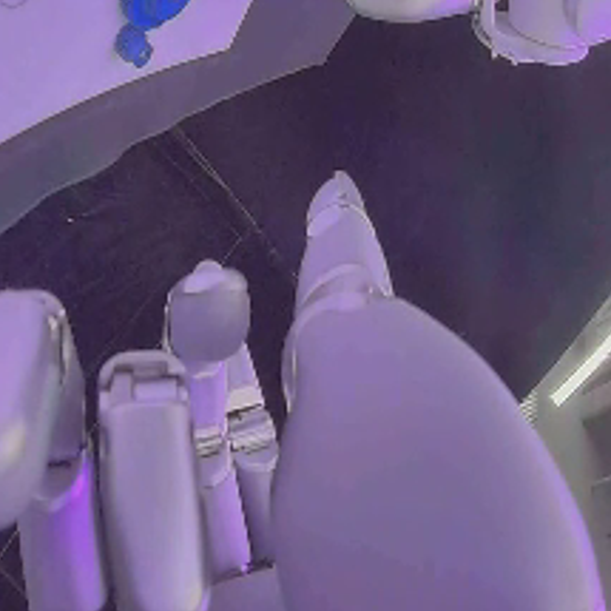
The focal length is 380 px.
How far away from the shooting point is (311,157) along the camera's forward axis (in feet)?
2.968

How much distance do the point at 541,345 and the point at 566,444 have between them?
1897 mm

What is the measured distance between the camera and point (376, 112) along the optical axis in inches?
32.49

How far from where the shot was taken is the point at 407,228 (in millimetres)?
934

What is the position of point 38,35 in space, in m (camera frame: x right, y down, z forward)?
(-0.147, -0.121, 0.164)

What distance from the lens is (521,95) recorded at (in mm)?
734

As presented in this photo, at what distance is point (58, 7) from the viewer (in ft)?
0.534

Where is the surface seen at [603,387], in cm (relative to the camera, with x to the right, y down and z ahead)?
(225.2, 46.9, 233.2)

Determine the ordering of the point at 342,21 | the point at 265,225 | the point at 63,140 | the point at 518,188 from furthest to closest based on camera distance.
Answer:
1. the point at 265,225
2. the point at 518,188
3. the point at 342,21
4. the point at 63,140

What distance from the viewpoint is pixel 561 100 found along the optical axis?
71.5 cm

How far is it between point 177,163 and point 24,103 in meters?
0.749

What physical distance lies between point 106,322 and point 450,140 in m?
0.807

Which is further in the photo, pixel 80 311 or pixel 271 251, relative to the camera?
pixel 271 251

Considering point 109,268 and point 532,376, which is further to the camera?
point 532,376

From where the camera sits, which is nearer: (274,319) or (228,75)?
(228,75)

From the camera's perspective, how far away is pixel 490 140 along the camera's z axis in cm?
79.6

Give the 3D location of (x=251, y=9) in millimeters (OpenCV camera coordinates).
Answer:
(-58, -250, 360)

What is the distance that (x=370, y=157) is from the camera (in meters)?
0.875

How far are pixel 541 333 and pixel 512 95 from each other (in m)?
0.554

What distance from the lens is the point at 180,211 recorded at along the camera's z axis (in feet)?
2.870

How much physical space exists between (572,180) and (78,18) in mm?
993

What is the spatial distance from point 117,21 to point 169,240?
654 millimetres

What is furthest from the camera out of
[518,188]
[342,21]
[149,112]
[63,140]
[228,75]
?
[518,188]
